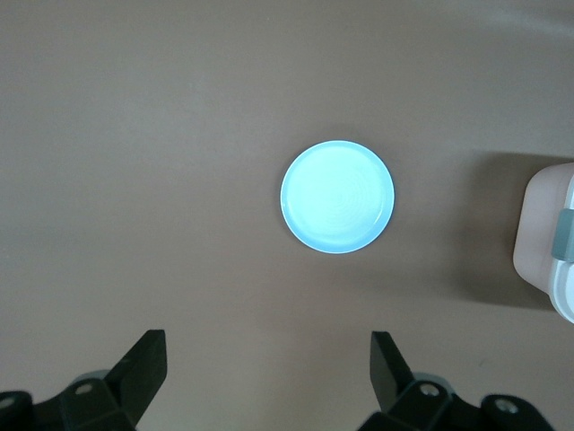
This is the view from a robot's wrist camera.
Question: distance camera the blue plate at (338, 195)
Answer in m. Format: JSON
Answer: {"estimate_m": 0.583}

Question: Estimate the true distance between point (413, 283) and the blue plate at (338, 195). Answer in m. Format: JSON
Answer: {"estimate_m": 0.202}

Question: Under 1 metre from the camera, point (413, 283)? Format: JSON
Answer: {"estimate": true}

Question: I'd like the distance from the camera to point (22, 317). Answer in m. Format: JSON
Answer: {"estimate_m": 0.649}

Question: What's the camera's distance to point (72, 300), in m? Format: JSON
Answer: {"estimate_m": 0.639}

Question: What's the camera depth reading for point (267, 204), in m? Format: JSON
Answer: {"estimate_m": 0.598}

Question: Checking: how far is point (307, 136) from my camera right now, in m? Format: JSON
Answer: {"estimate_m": 0.580}

Question: From this vantage point, how far off is point (517, 181), in m? Format: JSON
Answer: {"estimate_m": 0.571}

